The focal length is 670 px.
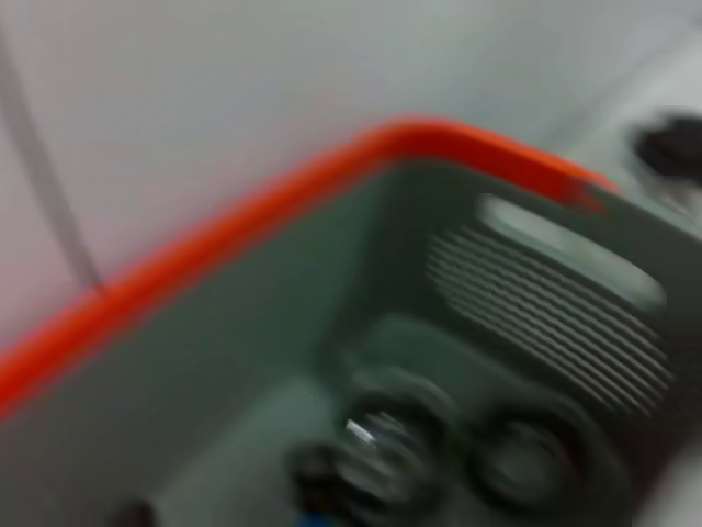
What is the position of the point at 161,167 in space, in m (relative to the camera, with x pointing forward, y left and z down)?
(0.342, 0.093, -0.051)

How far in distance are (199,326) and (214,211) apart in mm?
67

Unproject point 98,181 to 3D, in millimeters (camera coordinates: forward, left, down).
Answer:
(320, 117, -41)

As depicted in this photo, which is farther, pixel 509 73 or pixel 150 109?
pixel 509 73

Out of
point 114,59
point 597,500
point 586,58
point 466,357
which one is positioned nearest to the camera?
point 114,59

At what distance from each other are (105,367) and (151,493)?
14.1 centimetres

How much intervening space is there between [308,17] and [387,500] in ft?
0.954

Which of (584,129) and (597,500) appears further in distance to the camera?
(584,129)

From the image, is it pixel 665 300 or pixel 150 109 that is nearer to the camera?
pixel 150 109

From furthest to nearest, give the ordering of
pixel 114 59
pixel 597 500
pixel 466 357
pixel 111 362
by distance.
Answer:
pixel 466 357
pixel 597 500
pixel 111 362
pixel 114 59

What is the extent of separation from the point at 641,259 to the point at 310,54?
0.697 ft

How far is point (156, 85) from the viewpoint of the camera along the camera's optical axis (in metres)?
0.312

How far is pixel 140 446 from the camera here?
0.402 metres

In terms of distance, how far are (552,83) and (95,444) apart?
46.6 centimetres

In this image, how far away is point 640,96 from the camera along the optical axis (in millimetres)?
732

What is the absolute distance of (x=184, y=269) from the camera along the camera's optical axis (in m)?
0.346

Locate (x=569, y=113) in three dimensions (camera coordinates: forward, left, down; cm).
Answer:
(65.1, -21.8, -14.9)

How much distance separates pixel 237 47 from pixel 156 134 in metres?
0.059

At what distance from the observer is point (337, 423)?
47.4 centimetres

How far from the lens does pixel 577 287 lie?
1.347ft

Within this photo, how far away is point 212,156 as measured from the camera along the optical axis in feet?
1.185

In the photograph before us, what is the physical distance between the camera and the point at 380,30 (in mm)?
398

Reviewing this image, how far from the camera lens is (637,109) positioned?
0.720 m
